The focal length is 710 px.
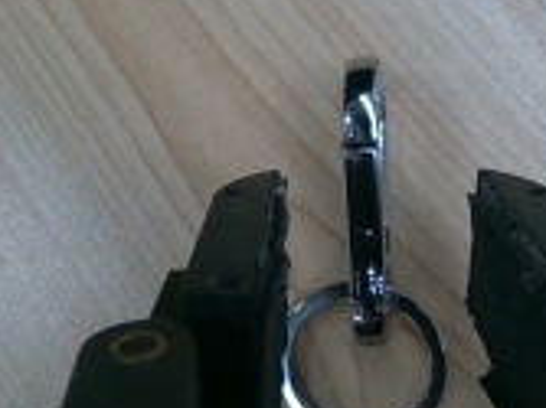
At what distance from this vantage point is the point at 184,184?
0.138 metres

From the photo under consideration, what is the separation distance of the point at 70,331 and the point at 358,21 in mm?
81

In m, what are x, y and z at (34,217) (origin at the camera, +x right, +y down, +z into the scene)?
(-0.047, 0.002, 0.143)

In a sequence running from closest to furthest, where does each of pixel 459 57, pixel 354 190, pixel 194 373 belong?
pixel 194 373 → pixel 354 190 → pixel 459 57

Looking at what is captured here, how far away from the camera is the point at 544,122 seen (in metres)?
0.126

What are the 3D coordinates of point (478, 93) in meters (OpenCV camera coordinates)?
(0.038, -0.021, 0.129)

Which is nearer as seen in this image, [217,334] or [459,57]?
[217,334]

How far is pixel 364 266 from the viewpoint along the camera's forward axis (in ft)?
0.402

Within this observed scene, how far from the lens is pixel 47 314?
0.141 metres

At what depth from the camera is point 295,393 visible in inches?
5.15

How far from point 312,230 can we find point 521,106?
0.045 m

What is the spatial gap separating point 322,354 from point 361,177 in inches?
1.42

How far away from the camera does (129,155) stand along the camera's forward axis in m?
0.140

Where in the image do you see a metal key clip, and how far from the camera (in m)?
(364,272), 0.123 m

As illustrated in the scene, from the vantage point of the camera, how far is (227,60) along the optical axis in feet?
0.453

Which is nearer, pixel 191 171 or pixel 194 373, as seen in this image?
pixel 194 373

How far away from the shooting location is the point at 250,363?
7.6 centimetres

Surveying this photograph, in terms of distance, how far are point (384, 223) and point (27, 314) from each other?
72mm
